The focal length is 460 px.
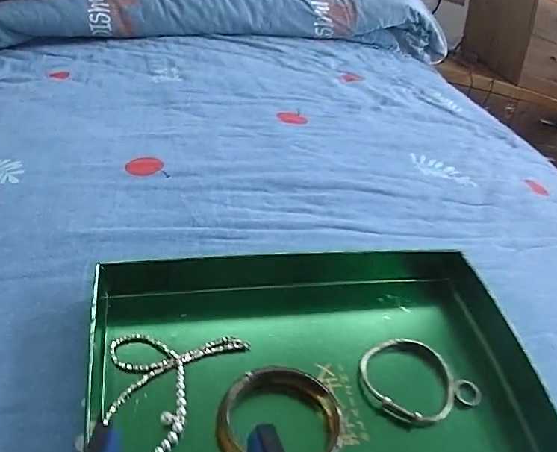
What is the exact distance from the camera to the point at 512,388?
11.72 inches

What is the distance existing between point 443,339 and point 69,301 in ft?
0.943

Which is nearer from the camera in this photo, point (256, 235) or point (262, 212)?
point (256, 235)

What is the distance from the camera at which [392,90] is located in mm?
870

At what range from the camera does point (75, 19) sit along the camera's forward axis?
93.0 cm

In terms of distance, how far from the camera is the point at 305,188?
49.0 centimetres

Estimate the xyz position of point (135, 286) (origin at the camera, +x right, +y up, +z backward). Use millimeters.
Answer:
(-103, -43, -318)

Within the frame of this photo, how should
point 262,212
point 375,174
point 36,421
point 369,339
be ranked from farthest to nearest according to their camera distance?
point 375,174 > point 262,212 > point 369,339 > point 36,421

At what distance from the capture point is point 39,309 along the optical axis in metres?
0.298

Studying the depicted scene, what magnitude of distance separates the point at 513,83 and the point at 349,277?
5.073ft

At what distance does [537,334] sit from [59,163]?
1.716 feet

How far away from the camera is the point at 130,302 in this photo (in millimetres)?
316

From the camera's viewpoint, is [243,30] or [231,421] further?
[243,30]

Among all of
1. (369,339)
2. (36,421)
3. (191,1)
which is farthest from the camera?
(191,1)

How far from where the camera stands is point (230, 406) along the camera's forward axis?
9.86 inches

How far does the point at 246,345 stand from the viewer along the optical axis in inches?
11.78

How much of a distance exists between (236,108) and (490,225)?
0.381m

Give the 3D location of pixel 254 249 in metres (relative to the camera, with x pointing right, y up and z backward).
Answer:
(-0.020, -0.020, -0.391)

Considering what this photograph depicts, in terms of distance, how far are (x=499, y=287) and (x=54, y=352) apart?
39.1cm

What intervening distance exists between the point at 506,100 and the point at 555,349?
4.673ft

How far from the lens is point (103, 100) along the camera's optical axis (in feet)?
2.118

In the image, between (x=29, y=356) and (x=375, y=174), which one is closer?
(x=29, y=356)

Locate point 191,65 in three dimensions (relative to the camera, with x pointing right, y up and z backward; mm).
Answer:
(-150, 309, -824)
